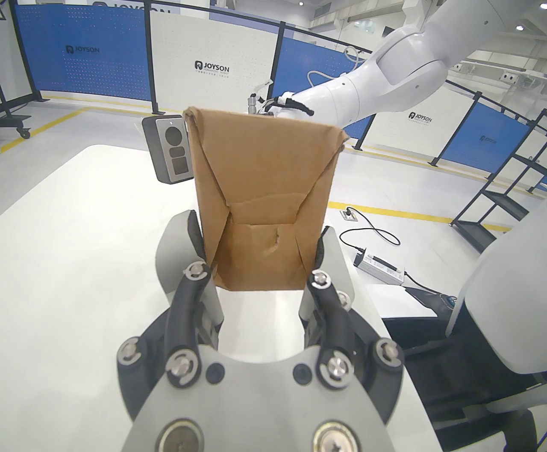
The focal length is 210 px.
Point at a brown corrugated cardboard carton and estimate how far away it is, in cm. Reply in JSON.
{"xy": [265, 173], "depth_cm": 9.0}
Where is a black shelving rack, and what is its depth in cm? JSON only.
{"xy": [473, 231], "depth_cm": 174.5}
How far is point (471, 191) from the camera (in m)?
2.57
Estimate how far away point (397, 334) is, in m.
0.60
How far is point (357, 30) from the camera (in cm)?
383.5
